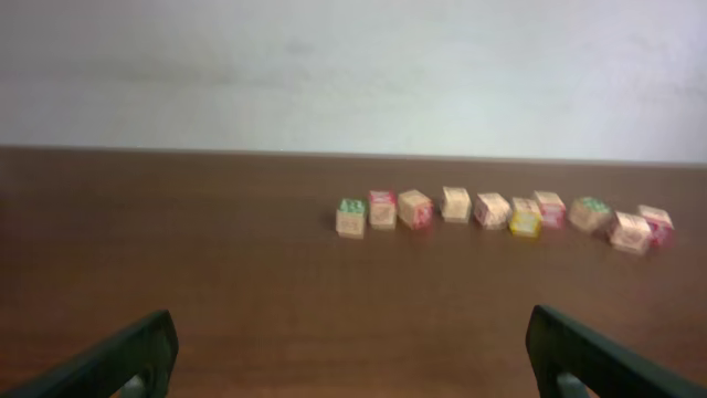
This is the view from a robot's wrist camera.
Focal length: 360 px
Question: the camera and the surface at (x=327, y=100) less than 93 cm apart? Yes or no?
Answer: yes

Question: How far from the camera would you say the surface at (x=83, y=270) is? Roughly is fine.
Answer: 35 cm

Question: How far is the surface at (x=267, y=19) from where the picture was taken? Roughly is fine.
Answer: 51 cm

